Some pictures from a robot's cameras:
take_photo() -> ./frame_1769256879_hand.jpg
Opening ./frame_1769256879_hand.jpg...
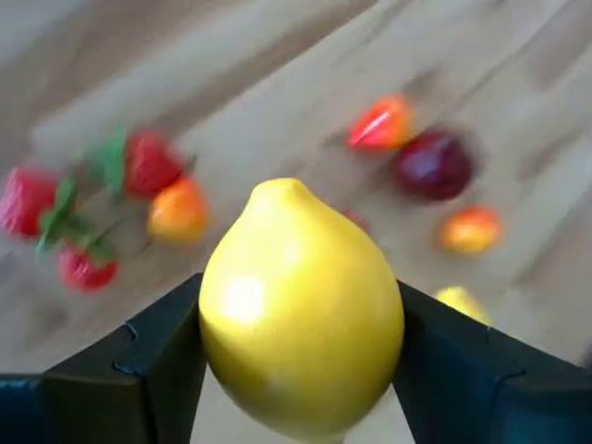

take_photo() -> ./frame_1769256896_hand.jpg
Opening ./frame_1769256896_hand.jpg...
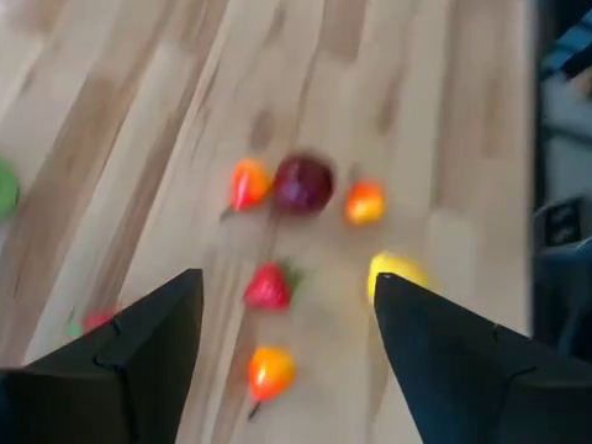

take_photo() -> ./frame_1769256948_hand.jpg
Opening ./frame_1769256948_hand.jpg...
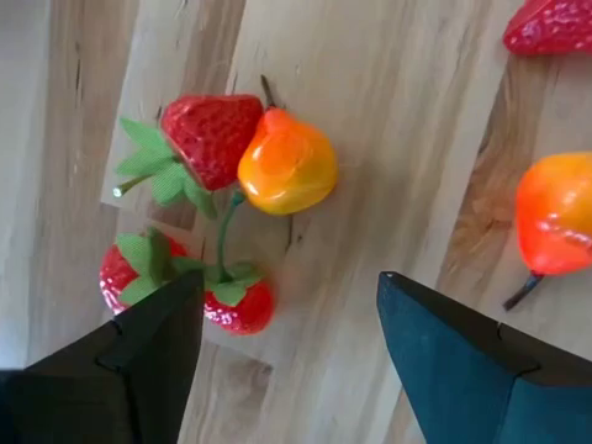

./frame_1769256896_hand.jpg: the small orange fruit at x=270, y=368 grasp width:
1.2 inches.
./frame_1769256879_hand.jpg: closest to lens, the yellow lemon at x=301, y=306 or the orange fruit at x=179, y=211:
The yellow lemon.
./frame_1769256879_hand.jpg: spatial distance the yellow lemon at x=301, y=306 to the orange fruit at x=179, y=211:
5.1 inches.
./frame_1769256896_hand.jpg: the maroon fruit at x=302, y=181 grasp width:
1.7 inches.
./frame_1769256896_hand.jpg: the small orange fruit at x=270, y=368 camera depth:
10.0 inches.
